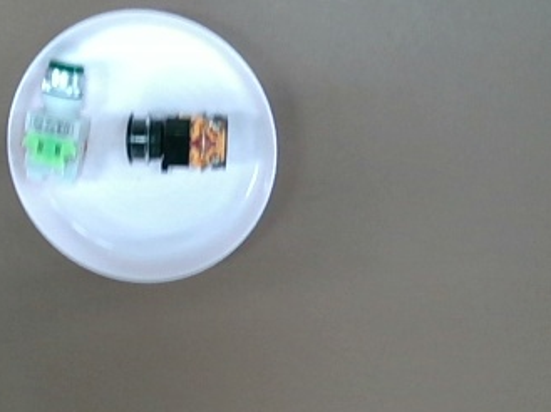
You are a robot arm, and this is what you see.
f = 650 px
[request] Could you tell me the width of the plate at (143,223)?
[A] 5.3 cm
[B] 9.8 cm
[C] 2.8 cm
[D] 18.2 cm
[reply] [D]
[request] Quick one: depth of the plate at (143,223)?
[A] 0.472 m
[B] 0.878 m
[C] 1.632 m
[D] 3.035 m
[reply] [A]
